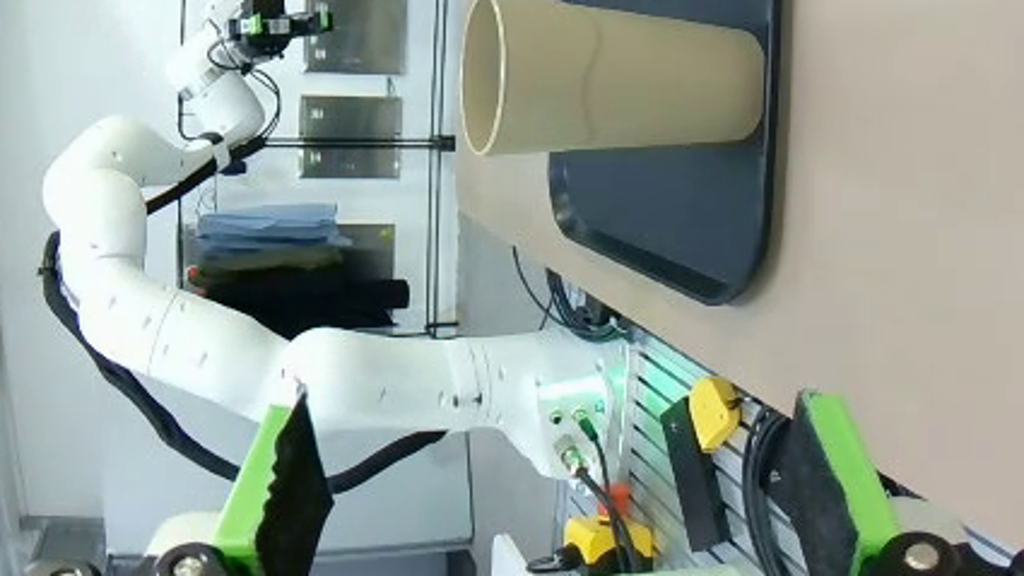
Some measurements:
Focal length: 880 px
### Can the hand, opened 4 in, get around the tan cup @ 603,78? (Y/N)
Y

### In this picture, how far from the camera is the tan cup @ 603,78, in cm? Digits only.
43.7

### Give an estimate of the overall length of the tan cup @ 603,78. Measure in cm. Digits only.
16.9

